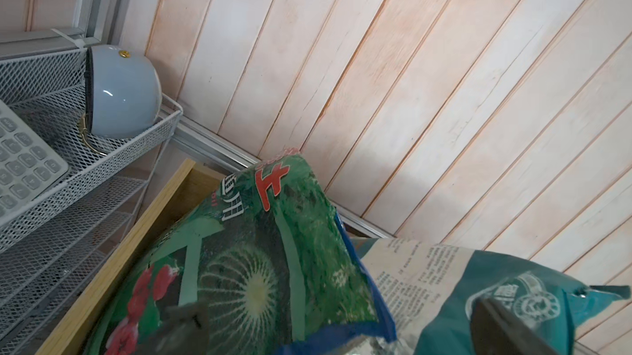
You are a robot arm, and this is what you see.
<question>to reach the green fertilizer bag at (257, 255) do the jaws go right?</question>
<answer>no</answer>
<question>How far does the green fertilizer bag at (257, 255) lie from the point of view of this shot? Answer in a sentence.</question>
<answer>Looking through the camera, the green fertilizer bag at (257, 255) is about 18.7 cm away.</answer>
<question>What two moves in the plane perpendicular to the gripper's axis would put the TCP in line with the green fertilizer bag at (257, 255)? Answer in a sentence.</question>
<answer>Aligning the claw with the green fertilizer bag at (257, 255) in the tool frame takes 5.2 cm to the left and 5.7 cm down.</answer>
